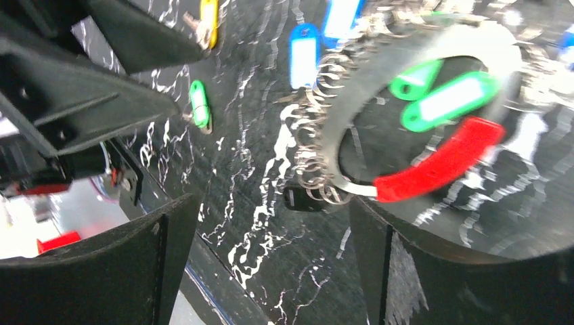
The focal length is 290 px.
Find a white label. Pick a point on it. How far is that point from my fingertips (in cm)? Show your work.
Where the fingertips would meet: at (272, 200), depth ≈ 14.9 cm
White label: at (443, 101), depth ≈ 16.1 cm
Forward = object depth - fingertip depth = 16.1 - 14.9 = 1.2 cm
Right of the fingertips ≈ 9.4 cm
Down from the fingertips ≈ -5.3 cm
Straight-line distance = √(forward² + right² + down²) = √(1.2² + 9.4² + (-5.3)²) = 10.9 cm
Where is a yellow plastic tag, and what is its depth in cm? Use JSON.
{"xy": [206, 13], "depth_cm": 27.0}
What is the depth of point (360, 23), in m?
0.188
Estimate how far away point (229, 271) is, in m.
0.348
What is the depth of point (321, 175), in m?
0.232
